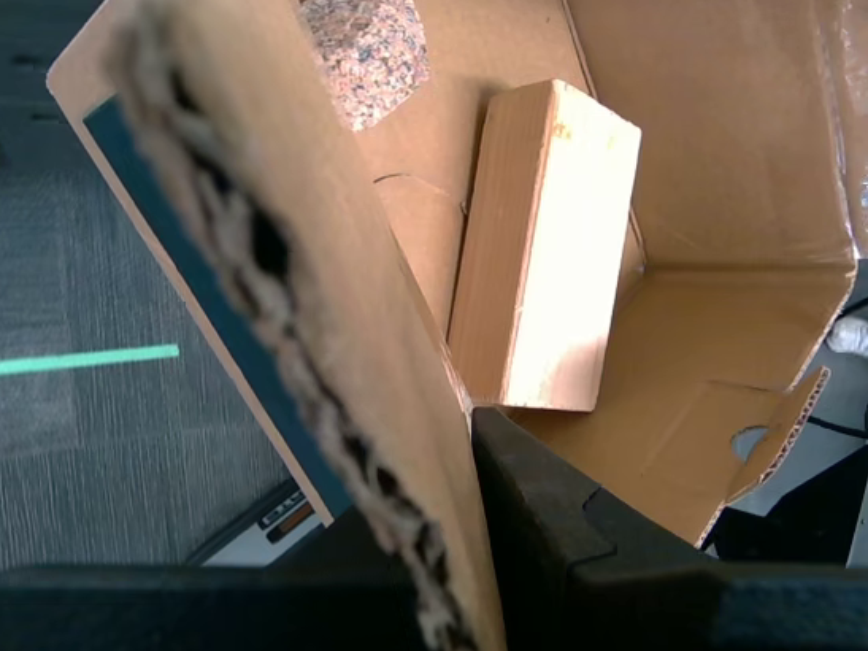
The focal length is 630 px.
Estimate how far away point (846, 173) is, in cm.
25.0
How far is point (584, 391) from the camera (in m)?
0.254
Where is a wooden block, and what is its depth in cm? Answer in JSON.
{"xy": [556, 169], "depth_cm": 22.9}
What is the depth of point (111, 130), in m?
0.146
